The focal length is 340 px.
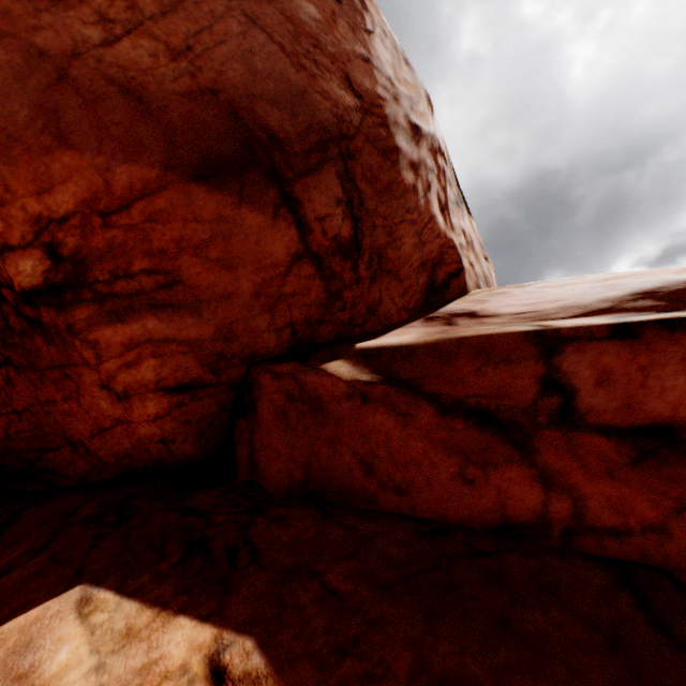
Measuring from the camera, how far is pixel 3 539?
436 cm

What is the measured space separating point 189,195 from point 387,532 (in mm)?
4602

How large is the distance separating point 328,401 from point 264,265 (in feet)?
7.52

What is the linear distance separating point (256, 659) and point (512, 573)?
2.01 meters

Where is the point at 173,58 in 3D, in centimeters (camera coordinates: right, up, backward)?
(-225, 377, -454)

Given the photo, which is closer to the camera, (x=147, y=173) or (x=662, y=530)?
(x=662, y=530)

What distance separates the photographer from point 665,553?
8.58 feet

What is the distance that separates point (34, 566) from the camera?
11.1 ft

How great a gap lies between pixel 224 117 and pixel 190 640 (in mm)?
5734

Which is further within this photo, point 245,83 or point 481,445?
point 245,83

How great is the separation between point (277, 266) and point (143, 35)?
3.38 m

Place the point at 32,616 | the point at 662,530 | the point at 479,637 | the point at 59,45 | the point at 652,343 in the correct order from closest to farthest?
the point at 479,637 → the point at 662,530 → the point at 32,616 → the point at 652,343 → the point at 59,45

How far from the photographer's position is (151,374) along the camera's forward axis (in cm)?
480

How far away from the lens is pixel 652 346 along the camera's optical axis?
11.1ft

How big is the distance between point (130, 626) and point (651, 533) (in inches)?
165

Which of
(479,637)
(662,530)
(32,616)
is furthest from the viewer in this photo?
(32,616)

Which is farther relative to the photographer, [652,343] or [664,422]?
[652,343]

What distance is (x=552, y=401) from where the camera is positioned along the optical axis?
11.7ft

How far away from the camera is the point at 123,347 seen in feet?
15.3

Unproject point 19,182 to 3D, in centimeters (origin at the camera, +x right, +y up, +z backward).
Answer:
(-377, 187, -400)

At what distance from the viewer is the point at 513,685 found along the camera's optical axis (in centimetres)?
209

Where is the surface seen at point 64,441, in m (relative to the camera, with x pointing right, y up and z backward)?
(-4.47, -1.58, -5.52)

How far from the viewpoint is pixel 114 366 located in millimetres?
4715
